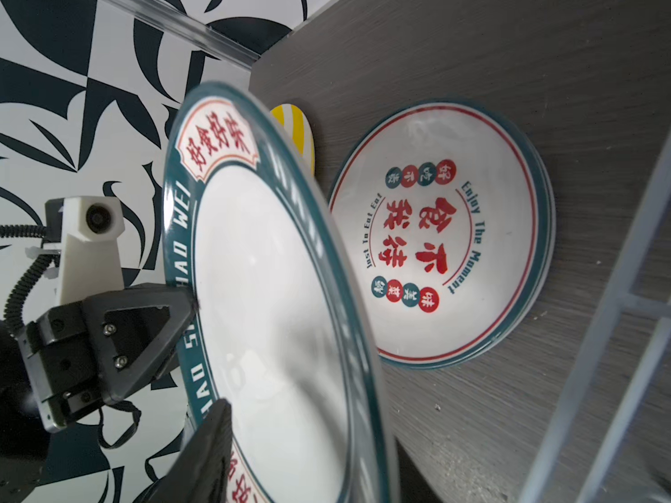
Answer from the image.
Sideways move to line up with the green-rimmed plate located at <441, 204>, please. right 11 centimetres
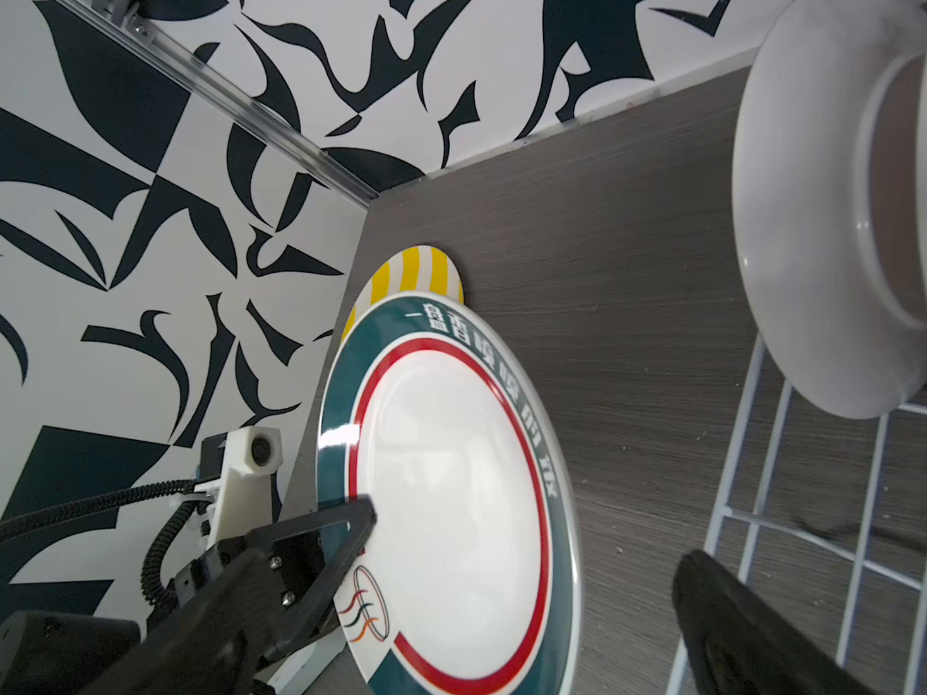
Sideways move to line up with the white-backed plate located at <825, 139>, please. right 13 centimetres
